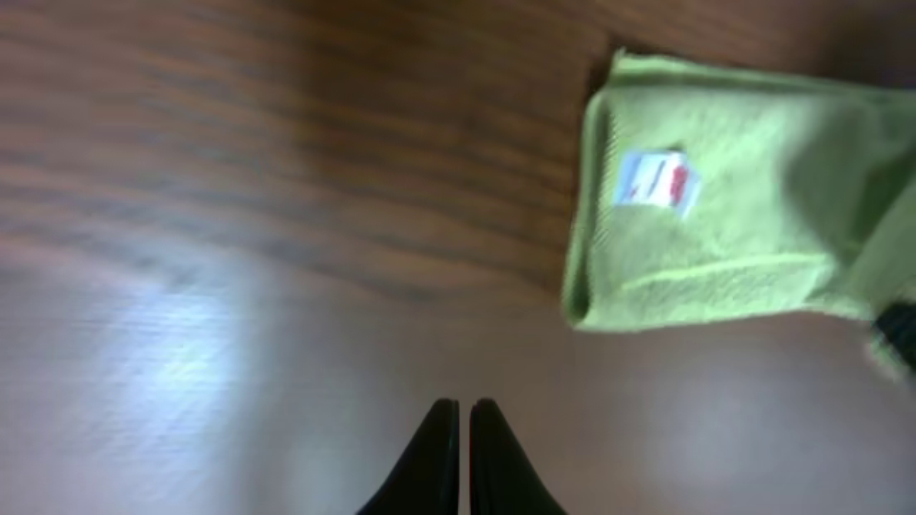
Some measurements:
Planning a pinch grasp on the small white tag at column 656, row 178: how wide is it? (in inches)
That'd be about 0.9in.
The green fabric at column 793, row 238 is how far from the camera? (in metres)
Approximately 0.235m.
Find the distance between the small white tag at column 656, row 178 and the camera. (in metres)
About 0.191m.
